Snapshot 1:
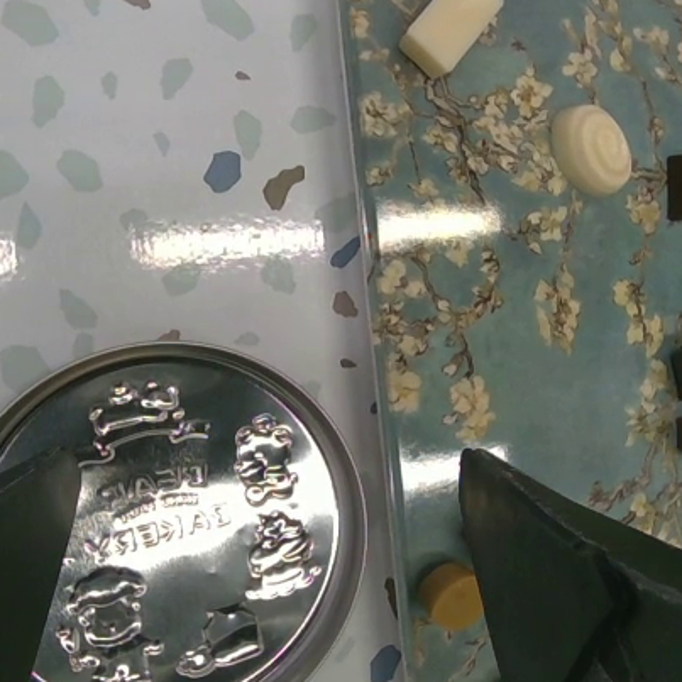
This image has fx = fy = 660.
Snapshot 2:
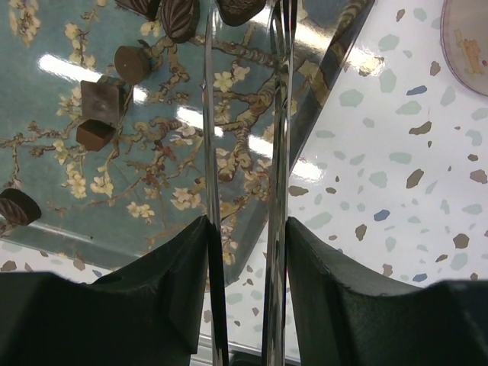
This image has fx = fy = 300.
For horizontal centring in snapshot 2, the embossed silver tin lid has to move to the left.
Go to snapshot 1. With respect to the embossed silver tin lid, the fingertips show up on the right side of the frame.
